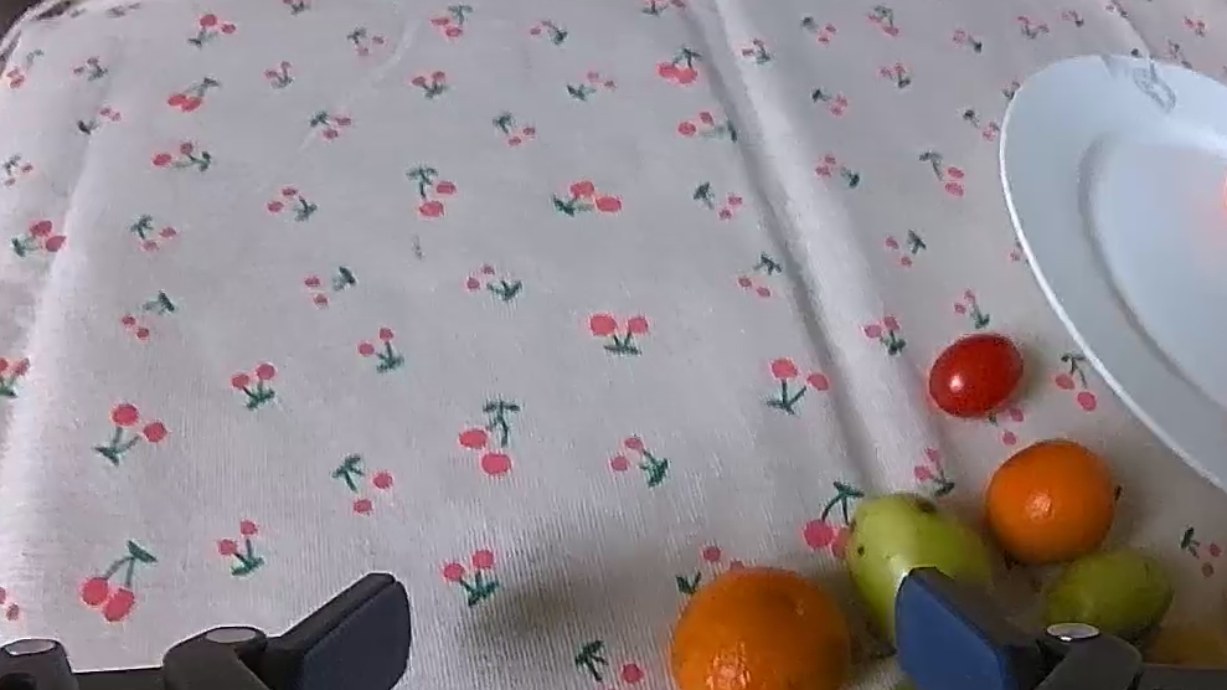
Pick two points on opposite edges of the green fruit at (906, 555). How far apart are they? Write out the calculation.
Physical size ≈ 2.4 cm
Edge pixels: (856, 584), (962, 523)
Apparent size = sqrt((962 - 856)^2 + (584 - 523)^2) = 122 px
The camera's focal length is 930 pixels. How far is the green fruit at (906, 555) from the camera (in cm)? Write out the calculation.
Distance from the camera = focal length * physical size / apparent size = 930 * 2.4 / 122 = 18.3 cm
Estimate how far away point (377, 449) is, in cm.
19.2
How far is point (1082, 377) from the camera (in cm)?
23.2
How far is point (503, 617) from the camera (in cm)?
17.5
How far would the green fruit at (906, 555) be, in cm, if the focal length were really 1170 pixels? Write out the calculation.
Distance from the camera = focal length * physical size / apparent size = 1170 * 2.4 / 122 = 23.0 cm
